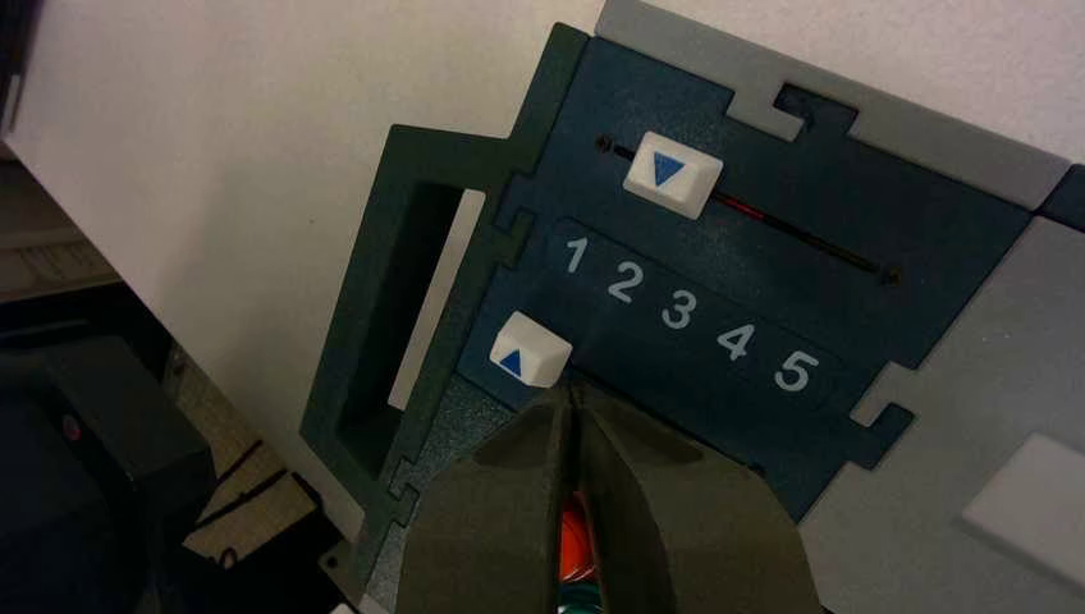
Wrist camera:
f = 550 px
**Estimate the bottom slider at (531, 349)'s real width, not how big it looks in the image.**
About 1.9 cm

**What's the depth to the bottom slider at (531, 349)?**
About 14.0 cm

